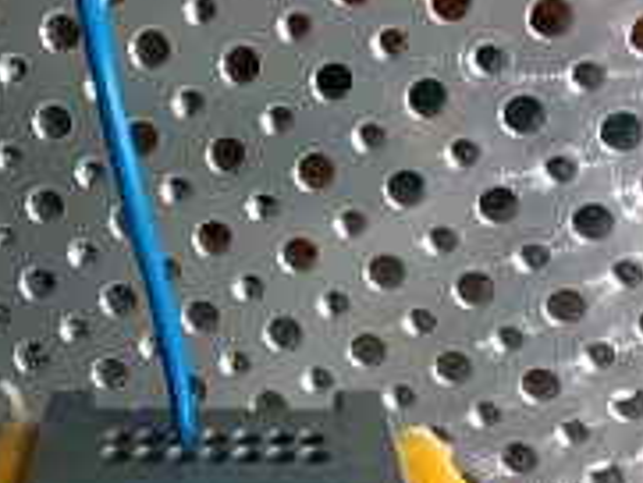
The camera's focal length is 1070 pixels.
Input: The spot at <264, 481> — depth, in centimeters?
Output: approximately 11.3 centimeters
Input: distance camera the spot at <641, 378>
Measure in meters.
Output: approximately 0.251 meters
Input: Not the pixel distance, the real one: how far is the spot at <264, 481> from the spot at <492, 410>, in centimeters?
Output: approximately 15.3 centimeters
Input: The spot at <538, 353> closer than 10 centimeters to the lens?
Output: no
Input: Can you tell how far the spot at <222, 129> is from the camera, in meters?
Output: approximately 0.237 meters
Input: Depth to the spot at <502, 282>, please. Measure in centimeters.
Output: approximately 24.5 centimeters
